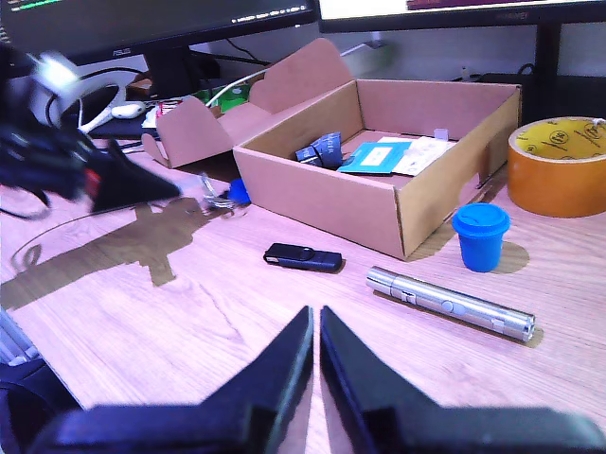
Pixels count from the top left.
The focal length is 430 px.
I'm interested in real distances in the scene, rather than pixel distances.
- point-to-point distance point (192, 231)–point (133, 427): 417mm
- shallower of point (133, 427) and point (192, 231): point (133, 427)
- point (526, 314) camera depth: 257mm
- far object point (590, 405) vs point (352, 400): point (590, 405)
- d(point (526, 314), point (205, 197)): 364mm
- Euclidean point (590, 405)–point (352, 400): 207mm
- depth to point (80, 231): 516mm
